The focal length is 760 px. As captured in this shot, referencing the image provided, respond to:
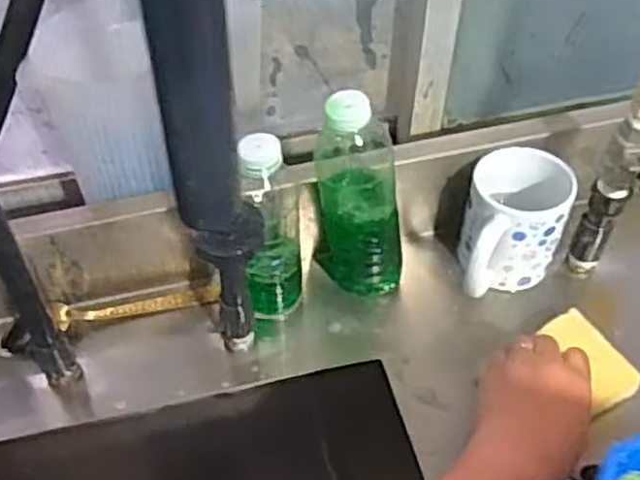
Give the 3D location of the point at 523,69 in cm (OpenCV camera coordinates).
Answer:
(19.0, -16.1, 73.3)

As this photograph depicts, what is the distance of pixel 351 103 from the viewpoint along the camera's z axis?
0.530 meters

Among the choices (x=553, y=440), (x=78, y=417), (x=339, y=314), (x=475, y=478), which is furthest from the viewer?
(x=339, y=314)

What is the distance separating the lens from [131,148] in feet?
1.938

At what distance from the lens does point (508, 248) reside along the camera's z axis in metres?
0.637

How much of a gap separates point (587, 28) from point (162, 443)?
0.617 meters

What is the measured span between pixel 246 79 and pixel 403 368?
285 millimetres

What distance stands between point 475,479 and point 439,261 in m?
0.295

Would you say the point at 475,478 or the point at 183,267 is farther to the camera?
the point at 183,267

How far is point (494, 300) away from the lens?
68.9 centimetres

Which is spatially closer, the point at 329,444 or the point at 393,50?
the point at 393,50

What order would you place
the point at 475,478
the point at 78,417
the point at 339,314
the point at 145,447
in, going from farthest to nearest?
the point at 145,447
the point at 339,314
the point at 78,417
the point at 475,478

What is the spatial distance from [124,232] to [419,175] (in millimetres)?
267

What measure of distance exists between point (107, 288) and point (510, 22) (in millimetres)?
431

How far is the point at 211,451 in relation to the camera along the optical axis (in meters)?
0.871

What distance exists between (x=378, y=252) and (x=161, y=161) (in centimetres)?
19.4

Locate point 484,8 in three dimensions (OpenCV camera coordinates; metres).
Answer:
(0.142, -0.201, 0.675)

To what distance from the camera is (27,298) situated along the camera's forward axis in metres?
0.531

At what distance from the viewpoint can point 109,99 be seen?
579mm

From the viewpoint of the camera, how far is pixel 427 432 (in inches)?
23.55

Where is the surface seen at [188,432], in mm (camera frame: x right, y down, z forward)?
(-153, 223, 865)

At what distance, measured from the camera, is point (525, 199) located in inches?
26.60

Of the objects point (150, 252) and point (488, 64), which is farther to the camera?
point (488, 64)
